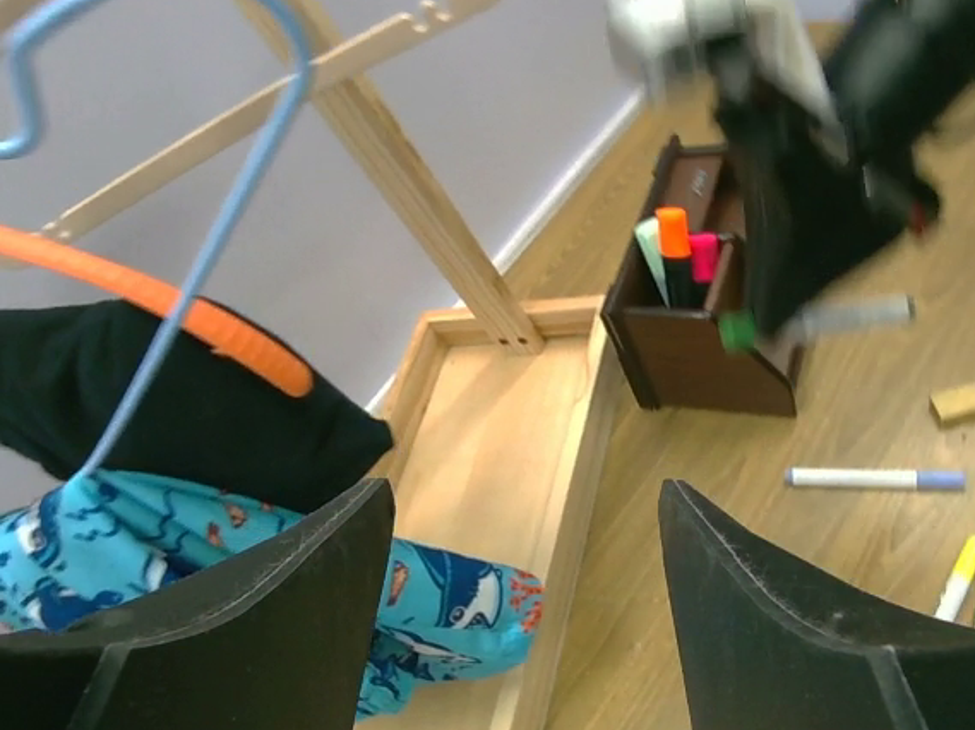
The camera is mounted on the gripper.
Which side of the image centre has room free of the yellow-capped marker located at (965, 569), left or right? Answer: left
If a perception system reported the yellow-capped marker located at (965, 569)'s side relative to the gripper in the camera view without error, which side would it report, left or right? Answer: right
